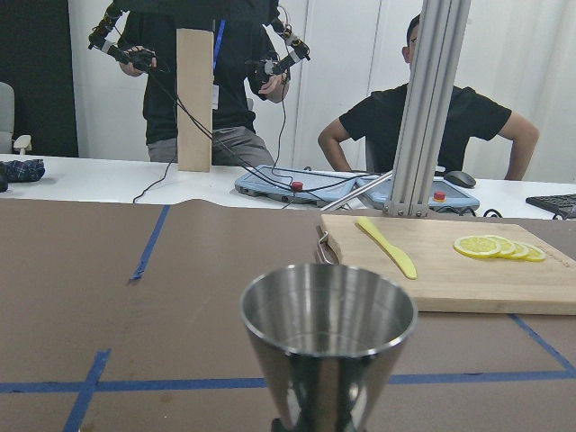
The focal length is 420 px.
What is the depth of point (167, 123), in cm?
155.7
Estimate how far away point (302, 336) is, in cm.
20.9
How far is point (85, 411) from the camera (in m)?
0.284
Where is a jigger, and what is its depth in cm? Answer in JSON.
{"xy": [328, 328], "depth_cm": 21.1}
